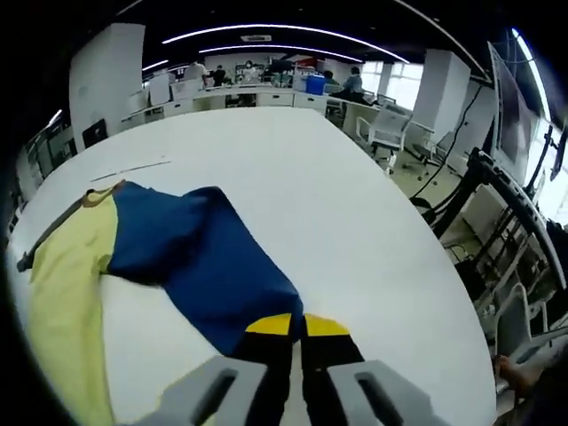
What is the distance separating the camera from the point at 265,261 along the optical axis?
16.3 cm

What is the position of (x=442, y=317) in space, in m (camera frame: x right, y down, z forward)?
(0.160, 0.097, 0.135)

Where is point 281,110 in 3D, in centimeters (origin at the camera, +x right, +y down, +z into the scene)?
(-5.2, -51.5, 71.3)

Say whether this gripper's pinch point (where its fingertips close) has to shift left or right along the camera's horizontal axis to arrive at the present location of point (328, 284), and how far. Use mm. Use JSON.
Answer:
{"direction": "right", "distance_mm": 21}

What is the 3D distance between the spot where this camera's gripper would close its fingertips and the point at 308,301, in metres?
0.024

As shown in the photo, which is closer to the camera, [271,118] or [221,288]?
[221,288]

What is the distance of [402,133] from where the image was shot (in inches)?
68.54

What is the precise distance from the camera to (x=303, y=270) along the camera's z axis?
0.173 m

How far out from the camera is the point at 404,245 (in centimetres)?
20.8

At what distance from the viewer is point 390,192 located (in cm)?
29.7

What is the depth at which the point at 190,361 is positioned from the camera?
3.90 inches

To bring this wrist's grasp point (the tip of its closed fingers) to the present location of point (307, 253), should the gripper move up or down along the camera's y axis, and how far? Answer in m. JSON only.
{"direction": "up", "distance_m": 0.028}

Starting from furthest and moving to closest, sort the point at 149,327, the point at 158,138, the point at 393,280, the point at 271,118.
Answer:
1. the point at 271,118
2. the point at 158,138
3. the point at 393,280
4. the point at 149,327

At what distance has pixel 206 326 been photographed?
0.115 m

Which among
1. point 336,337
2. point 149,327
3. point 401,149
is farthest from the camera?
point 401,149

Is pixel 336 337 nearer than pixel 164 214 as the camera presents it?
Yes

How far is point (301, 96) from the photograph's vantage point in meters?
1.728

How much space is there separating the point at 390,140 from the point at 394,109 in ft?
1.264

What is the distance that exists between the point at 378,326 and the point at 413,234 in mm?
149

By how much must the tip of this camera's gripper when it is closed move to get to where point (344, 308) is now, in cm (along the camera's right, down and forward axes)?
(3.3, 1.6, 2.0)

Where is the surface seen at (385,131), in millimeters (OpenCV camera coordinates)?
(1044, -1078, 1739)

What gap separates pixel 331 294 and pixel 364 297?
0.032 m

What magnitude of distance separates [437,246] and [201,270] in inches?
11.58

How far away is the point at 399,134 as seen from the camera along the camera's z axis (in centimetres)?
176.1

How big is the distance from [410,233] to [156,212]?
1.108 feet

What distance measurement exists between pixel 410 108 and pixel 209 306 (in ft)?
16.660
